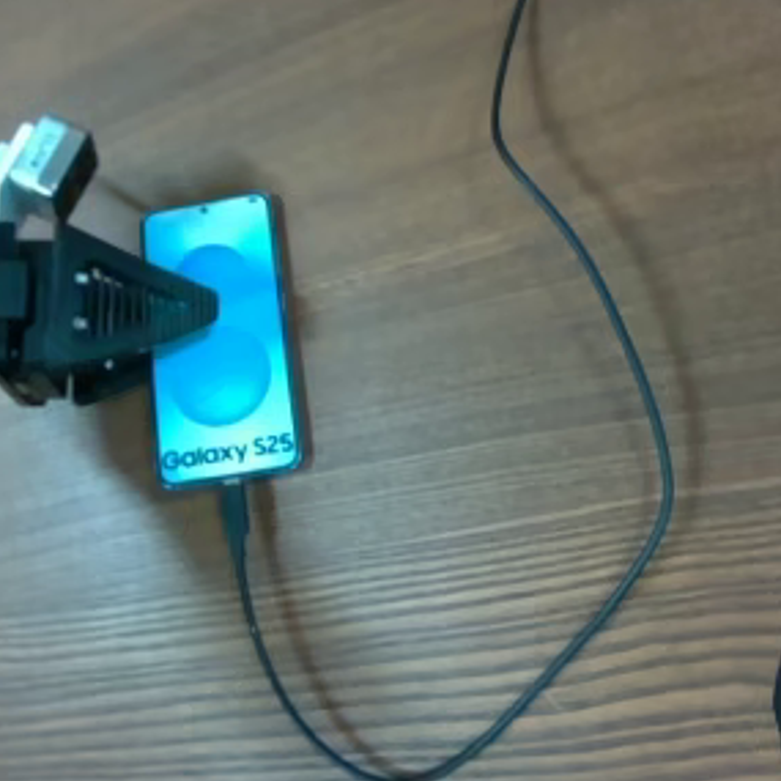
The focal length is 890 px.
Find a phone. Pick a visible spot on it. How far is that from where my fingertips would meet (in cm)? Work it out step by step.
Where the fingertips would meet: at (348, 649), depth ≈ 9.5 cm
Phone: at (228, 417), depth ≈ 42.3 cm
Ahead = object depth - fingertip depth = 42.3 - 9.5 = 32.8 cm
Right of the fingertips ≈ -5.8 cm
Down from the fingertips ≈ 1.0 cm
Straight-line distance = √(ahead² + right² + down²) = √(32.8² + (-5.8)² + 1.0²) = 33.3 cm
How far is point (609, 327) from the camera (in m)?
0.372
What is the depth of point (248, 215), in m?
0.455
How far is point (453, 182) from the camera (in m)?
0.422
